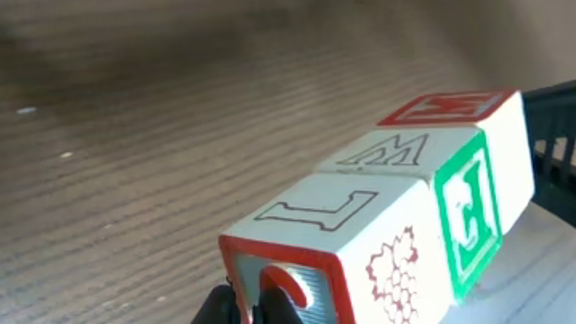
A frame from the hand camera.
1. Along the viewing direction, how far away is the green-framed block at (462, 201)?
It's 11.4 cm away.
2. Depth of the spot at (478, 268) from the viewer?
Depth: 11.7 cm.
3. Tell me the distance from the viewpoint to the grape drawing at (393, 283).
Maybe 9.4 cm.
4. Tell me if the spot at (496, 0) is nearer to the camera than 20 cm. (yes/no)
No
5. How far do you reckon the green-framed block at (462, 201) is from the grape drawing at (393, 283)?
Roughly 3.0 cm.
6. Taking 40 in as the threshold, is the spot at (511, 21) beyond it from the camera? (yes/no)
No
